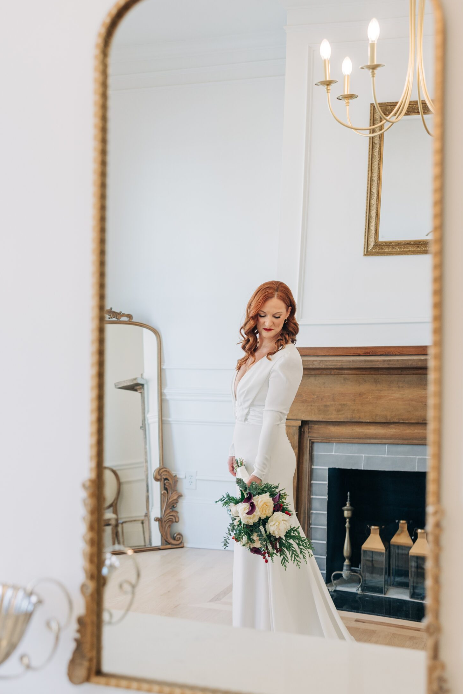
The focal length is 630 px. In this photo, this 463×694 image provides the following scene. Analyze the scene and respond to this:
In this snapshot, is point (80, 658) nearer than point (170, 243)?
Yes

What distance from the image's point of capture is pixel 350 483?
149 cm

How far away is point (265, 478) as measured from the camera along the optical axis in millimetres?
1556

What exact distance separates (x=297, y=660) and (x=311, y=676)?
0.15ft

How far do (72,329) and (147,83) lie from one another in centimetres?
53

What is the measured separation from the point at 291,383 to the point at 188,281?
38 cm

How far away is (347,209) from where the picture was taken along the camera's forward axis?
1470 mm

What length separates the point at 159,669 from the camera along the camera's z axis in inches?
45.0

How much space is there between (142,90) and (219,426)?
2.66 feet

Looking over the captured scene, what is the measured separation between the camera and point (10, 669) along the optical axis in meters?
1.24

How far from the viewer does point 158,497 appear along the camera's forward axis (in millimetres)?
1318

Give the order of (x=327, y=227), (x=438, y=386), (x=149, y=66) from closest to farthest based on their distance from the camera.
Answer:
(x=438, y=386)
(x=149, y=66)
(x=327, y=227)

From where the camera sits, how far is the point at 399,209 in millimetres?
1292

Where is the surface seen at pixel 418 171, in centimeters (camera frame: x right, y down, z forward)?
(39, -37, 129)

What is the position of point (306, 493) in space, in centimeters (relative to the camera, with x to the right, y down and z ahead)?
(17, 34, 145)

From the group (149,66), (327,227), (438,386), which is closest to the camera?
(438,386)

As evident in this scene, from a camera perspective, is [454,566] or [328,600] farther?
[328,600]

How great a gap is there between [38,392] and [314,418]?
0.72m

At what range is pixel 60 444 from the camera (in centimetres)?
123

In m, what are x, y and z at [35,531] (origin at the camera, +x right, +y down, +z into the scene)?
(-0.39, 0.36, 1.25)

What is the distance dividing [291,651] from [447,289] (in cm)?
71

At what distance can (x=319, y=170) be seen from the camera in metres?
1.64
